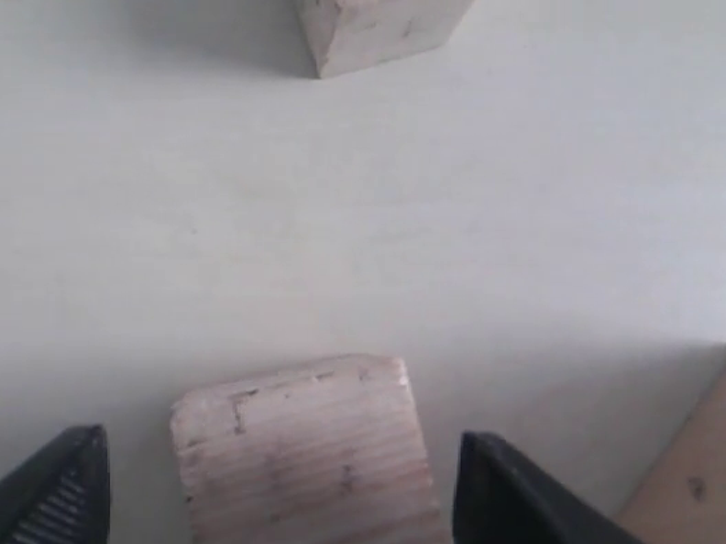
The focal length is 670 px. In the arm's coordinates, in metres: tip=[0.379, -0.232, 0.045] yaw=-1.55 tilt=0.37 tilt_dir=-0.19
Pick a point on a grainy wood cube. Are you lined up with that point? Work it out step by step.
Grainy wood cube: at (315, 495)
Where the gripper would land: (284, 455)
Error right in the image ≈ 0.007 m
Error up in the image ≈ -0.007 m
Image right, in the arm's axes = (cos(yaw), sin(yaw)) = (cos(-1.55), sin(-1.55)) = (0.021, -1.000)
Image up, in the arm's axes = (-sin(yaw), cos(yaw)) = (1.000, 0.021)
Move = error right × image right + error up × image up = 0.007 × (0.021, -1.000) + (-0.007) × (1.000, 0.021) = (-0.007, -0.007) m
Target = tip + move = (0.379, -0.232) + (-0.007, -0.007) = (0.372, -0.239) m
Length of the move = √((-0.007)² + (-0.007)²) = 0.010 m
Lined up (within 0.02 m)? 0.010 < 0.02, so yes
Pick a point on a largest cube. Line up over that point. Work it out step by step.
Largest cube: at (381, 28)
Where the gripper would land: (284, 455)
Error right in the image ≈ 0.026 m
Error up in the image ≈ 0.100 m
Image right, in the arm's axes = (cos(yaw), sin(yaw)) = (cos(-1.55), sin(-1.55)) = (0.021, -1.000)
Image up, in the arm's axes = (-sin(yaw), cos(yaw)) = (1.000, 0.021)
Move = error right × image right + error up × image up = 0.026 × (0.021, -1.000) + 0.100 × (1.000, 0.021) = (0.101, -0.024) m
Target = tip + move = (0.379, -0.232) + (0.101, -0.024) = (0.480, -0.256) m
Length of the move = √(0.101² + (-0.024)²) = 0.104 m
Lined up already (within 0.02 m)? 0.104 ≥ 0.02, so no
